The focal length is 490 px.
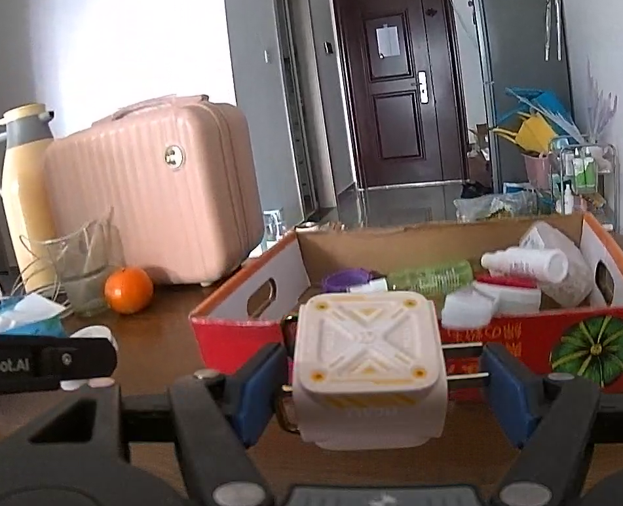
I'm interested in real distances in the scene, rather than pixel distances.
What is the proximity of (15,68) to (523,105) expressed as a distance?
388.4 centimetres

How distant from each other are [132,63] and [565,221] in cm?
315.6

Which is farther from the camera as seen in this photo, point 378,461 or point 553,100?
point 553,100

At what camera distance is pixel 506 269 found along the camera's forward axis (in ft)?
1.29

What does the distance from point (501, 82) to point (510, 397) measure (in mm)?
3049

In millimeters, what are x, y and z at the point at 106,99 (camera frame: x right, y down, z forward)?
(-1475, -1051, 3107)

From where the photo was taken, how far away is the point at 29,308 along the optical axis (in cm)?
49.3

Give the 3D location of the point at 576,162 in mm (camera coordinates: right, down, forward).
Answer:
(1031, -355, 1688)

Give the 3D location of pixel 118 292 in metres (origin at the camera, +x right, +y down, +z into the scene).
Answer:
(-0.242, 0.049, 0.577)

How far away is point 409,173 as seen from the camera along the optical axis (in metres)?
4.84

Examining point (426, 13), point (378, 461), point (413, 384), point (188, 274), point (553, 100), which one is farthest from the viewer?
point (426, 13)

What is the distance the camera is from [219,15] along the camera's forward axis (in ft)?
8.77

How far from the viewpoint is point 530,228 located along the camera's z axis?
469 millimetres

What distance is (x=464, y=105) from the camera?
14.493 feet

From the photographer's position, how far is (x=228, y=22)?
270.9 cm

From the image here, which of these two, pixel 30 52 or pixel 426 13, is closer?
pixel 30 52

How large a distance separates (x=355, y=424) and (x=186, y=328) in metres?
0.44

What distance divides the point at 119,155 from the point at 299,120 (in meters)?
3.44

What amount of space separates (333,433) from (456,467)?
17.6 cm

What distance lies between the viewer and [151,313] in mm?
583

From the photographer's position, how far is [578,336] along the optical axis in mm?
268

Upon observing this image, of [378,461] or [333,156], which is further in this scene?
[333,156]

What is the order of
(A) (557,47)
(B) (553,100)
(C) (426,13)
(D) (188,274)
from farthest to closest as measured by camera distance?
(C) (426,13) > (A) (557,47) > (B) (553,100) > (D) (188,274)
